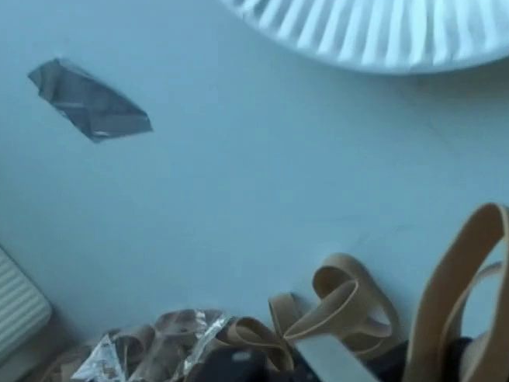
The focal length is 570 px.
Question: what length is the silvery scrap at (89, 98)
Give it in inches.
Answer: I'd say 2.5 in.

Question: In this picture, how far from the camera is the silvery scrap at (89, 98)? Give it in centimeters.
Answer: Approximately 30.8 cm.

